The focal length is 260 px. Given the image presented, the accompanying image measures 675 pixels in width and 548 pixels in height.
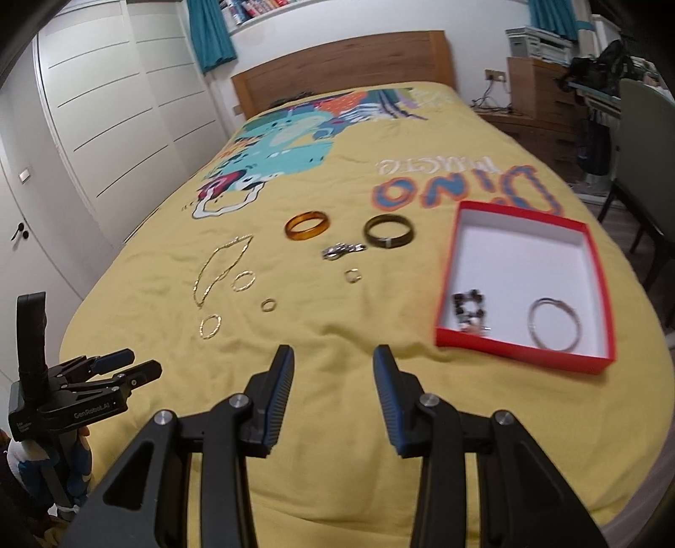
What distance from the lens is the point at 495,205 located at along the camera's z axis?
0.29 m

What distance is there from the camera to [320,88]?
4.733 feet

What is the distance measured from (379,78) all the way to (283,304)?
1760 millimetres

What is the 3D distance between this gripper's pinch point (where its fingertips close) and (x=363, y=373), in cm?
12.4

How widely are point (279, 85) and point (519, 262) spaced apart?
6.428 feet

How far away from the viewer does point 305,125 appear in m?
1.10

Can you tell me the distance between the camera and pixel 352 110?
3.716ft

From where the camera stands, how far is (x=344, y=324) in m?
0.27

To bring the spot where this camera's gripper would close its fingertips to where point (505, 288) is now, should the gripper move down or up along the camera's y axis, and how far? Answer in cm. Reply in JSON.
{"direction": "up", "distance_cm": 3.1}

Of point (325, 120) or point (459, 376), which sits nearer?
point (459, 376)

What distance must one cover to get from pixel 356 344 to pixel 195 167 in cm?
184.8

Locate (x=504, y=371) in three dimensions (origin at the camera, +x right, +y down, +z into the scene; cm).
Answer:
(15.7, 8.0, 19.1)

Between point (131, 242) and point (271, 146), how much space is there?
68.0 centimetres

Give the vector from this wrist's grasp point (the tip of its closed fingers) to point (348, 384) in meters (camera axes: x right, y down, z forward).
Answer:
(0.013, 0.059, 0.105)

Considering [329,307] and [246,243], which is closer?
[329,307]

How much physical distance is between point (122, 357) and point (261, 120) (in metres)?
1.62

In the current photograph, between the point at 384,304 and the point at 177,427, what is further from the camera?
the point at 384,304

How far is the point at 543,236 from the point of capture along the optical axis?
27.7cm

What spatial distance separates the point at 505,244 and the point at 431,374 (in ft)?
0.70

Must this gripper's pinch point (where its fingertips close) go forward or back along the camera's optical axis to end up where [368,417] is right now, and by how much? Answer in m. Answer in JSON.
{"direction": "forward", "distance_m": 0.071}

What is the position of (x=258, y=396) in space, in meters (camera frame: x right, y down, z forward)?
(-0.025, 0.038, 0.080)

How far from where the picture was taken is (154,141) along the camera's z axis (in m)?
1.13

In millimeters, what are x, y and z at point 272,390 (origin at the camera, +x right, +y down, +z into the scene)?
(-21, 37, 83)

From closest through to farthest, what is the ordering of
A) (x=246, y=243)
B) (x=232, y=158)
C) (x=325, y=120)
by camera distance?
(x=246, y=243) < (x=232, y=158) < (x=325, y=120)

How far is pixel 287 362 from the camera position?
103 millimetres

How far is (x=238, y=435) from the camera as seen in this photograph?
62 millimetres

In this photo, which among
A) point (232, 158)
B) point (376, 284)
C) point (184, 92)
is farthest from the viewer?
point (184, 92)
